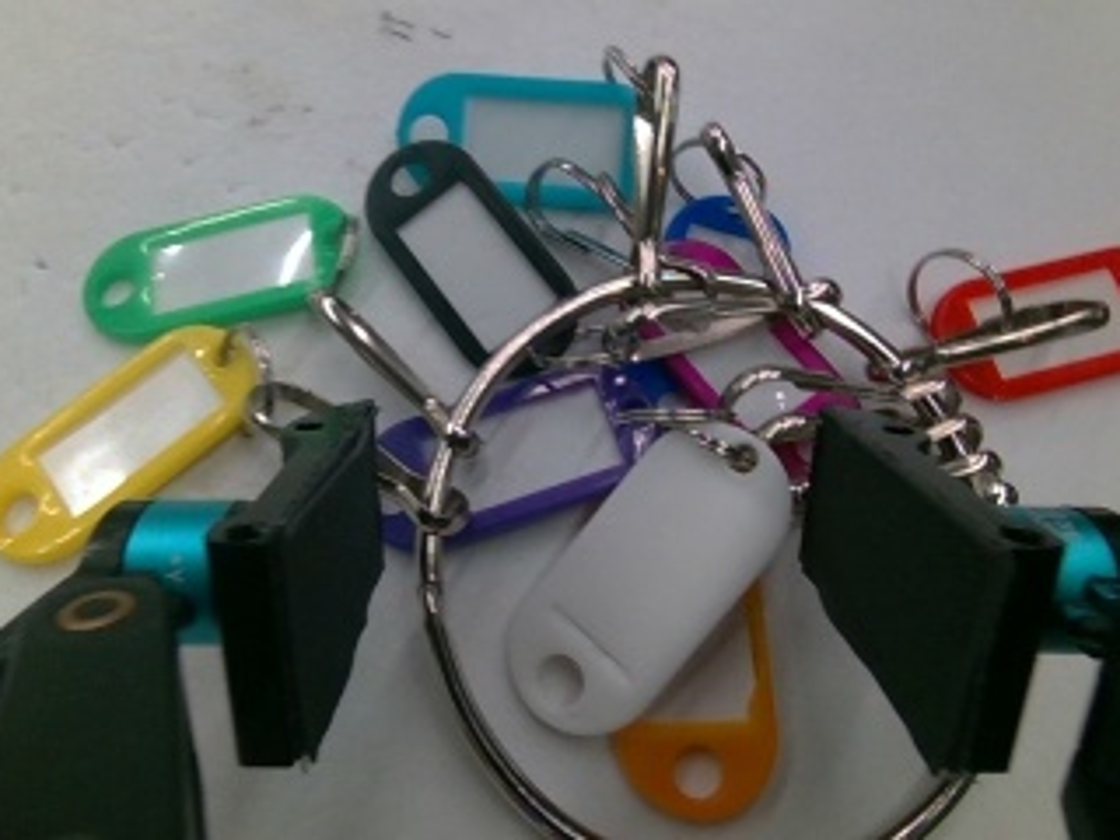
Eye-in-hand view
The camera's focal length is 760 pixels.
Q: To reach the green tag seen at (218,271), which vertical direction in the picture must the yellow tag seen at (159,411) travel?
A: up
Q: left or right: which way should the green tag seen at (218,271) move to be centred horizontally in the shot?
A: right
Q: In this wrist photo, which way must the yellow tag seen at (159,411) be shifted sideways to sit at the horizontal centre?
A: right
